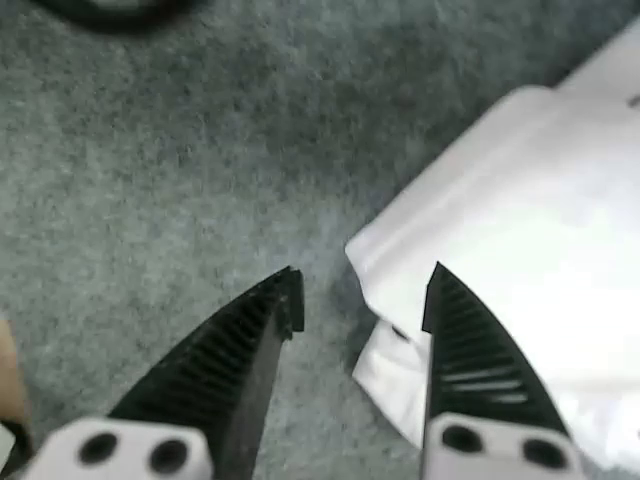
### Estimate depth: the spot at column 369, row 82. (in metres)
Roughly 0.170 metres.

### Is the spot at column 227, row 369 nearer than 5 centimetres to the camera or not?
No

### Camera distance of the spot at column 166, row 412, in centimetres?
It's roughly 8.3 centimetres from the lens.

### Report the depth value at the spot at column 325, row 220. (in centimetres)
It's about 19.0 centimetres away.

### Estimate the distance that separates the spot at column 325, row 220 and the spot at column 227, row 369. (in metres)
~0.103 metres

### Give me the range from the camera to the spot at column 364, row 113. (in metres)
0.175 metres, roughly.

